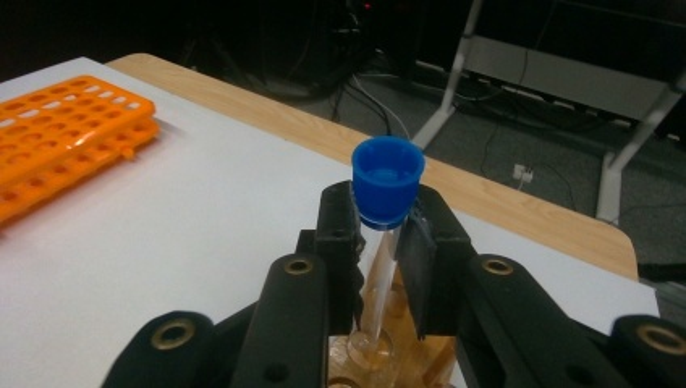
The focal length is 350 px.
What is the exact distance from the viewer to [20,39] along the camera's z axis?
3.153 feet

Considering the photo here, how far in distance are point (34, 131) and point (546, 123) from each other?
1.95 metres

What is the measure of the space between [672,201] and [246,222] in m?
1.74

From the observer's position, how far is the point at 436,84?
196.8 cm

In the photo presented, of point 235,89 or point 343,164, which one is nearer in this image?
point 343,164

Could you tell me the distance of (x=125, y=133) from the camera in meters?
0.38

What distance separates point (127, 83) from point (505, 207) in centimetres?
54.2

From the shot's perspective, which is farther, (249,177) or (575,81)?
(575,81)

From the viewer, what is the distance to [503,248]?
334mm

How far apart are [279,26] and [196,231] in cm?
135.3

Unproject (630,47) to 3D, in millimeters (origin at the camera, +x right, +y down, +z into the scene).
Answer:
(1175, -598, 1418)

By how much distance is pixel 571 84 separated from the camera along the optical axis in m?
1.39

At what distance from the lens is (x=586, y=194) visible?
138.5cm

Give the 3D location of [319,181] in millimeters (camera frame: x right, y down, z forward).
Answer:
(-24, -14, 384)

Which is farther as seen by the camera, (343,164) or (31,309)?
(343,164)

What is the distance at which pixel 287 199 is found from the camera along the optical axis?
360 millimetres

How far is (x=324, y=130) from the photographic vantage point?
492 millimetres

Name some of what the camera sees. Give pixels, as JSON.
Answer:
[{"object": "wooden rack", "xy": [372, 359]}]
